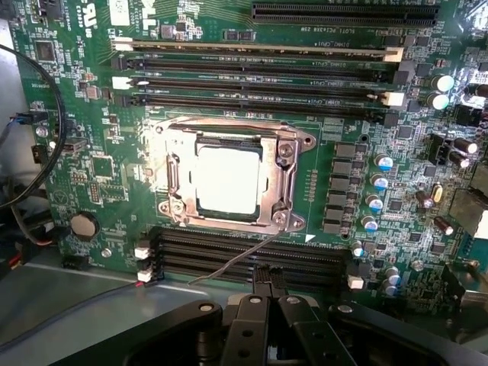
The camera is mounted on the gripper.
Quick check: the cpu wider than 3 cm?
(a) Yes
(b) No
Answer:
a
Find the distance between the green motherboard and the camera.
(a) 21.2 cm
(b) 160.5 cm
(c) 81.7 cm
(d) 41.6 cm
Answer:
a
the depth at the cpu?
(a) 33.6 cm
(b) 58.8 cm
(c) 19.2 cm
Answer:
c
